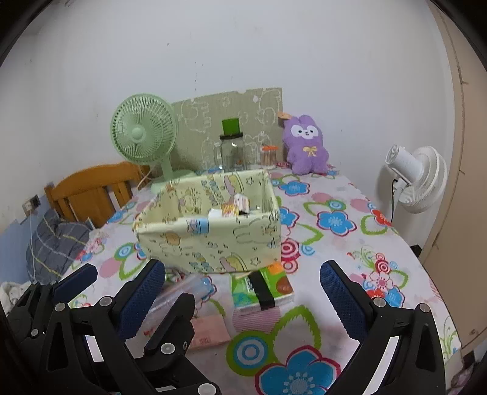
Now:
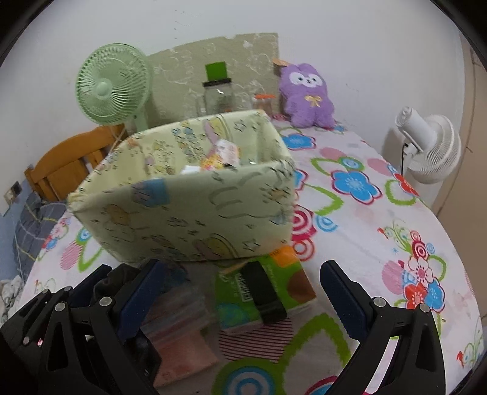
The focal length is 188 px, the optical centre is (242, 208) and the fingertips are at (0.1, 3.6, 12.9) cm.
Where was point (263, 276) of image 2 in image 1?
[261, 279]
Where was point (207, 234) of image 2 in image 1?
[228, 253]
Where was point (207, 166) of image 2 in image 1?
[228, 211]
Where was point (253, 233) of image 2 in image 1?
[256, 253]
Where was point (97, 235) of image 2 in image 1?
[151, 250]
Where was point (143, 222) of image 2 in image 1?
[189, 244]
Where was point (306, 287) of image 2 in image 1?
[288, 286]
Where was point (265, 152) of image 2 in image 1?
[266, 203]
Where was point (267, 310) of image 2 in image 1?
[263, 300]
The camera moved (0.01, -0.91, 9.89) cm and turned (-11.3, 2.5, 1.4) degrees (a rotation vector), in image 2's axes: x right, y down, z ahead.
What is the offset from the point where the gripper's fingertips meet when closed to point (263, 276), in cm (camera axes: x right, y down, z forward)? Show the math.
Match in image 1: (261, 279)
Lens distortion: small
Without the rotation = (261, 279) rotated by (11.3, -2.5, -1.4) degrees = (253, 239)
Parallax in y = 239 - 276 = -37 px
Pixels from centre = 239 - 208 = 31 px
Depth = (focal length * move down - pixels from centre * move ahead) / parallax = (188 * (-0.91) - 31 * 9.89) / (-37) = (-171.08 - 306.59) / (-37) = -477.67 / (-37) = 12.9 cm
Right of the camera ~ 1.5 cm
Down from the camera ~ 5.0 cm
From the fingertips = (right, down, depth) - fingertips = (1.5, 5.0, 12.9) - (0.1, 3.6, 12.9) = (1.4, 1.4, 0.0) cm
Between the fingers? maybe
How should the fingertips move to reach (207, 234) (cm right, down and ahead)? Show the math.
Match in image 1: (228, 253)
Lens distortion: small
Without the rotation = (228, 253) rotated by (11.3, -2.5, -1.4) degrees = (221, 216)
Parallax in y = 216 - 234 = -18 px
Pixels from centre = 216 - 208 = 8 px
Depth = (focal length * move down - pixels from centre * move ahead) / parallax = (188 * (-0.91) - 8 * 9.89) / (-18) = (-171.08 - 79.12) / (-18) = -250.2 / (-18) = 13.9 cm
Right of the camera = (x - centre x) * depth / focal length = (207 - 242) * 13.9 / 188 = -2.6 cm
Down from the camera = (y - centre y) * depth / focal length = (234 - 208) * 13.9 / 188 = 1.9 cm
From the fingertips = (right, down, depth) - fingertips = (-2.6, 1.9, 13.9) - (0.1, 3.6, 12.9) = (-2.7, -1.7, 1.0) cm
Between the fingers? maybe
